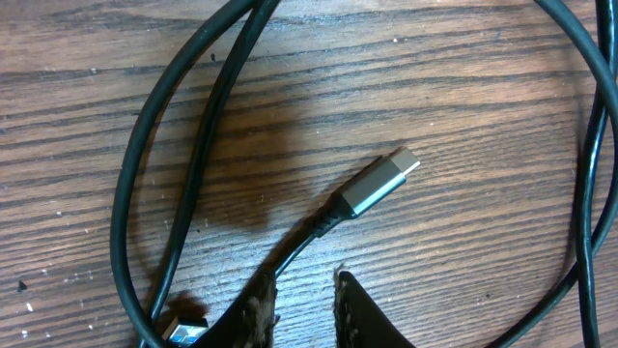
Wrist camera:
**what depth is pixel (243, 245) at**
Around 4 inches.

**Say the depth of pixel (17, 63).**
3 inches, roughly.

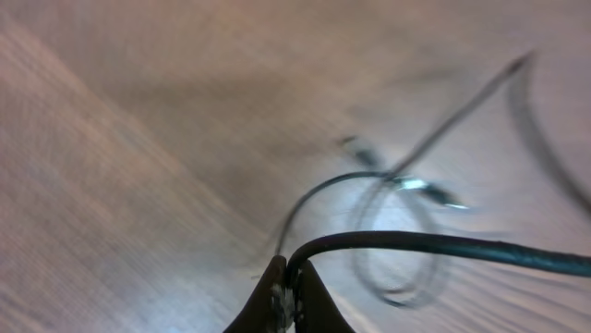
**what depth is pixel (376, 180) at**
Around 9 inches.

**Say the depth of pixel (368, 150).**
9 inches, roughly.

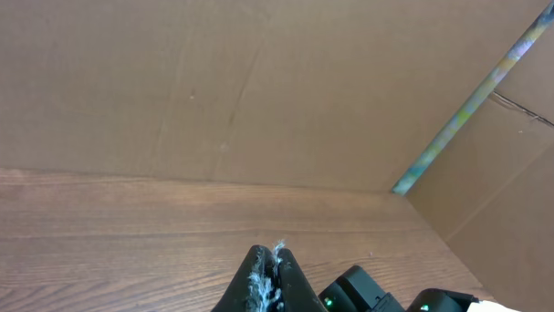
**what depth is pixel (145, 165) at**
Around 26 inches.

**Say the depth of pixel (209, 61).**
22 inches, roughly.

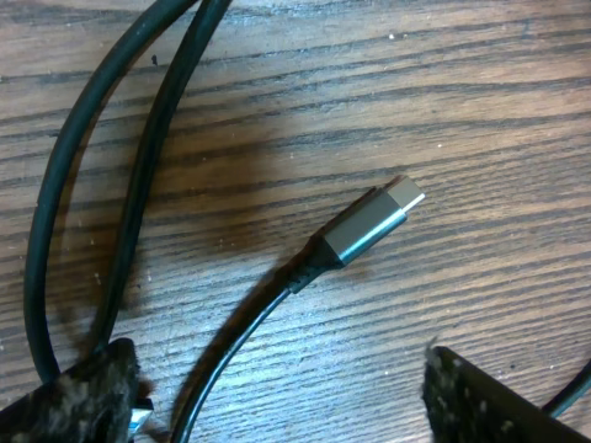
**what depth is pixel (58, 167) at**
Around 4 inches.

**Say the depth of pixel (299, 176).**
4 inches, roughly.

